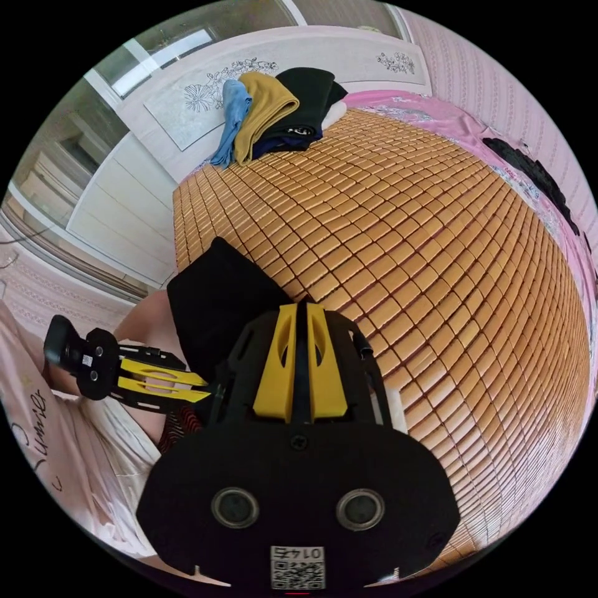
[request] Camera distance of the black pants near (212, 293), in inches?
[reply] Maybe 10.7 in.
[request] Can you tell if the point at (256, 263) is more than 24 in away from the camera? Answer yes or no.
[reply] No
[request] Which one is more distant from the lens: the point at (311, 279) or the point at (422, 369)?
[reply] The point at (311, 279).
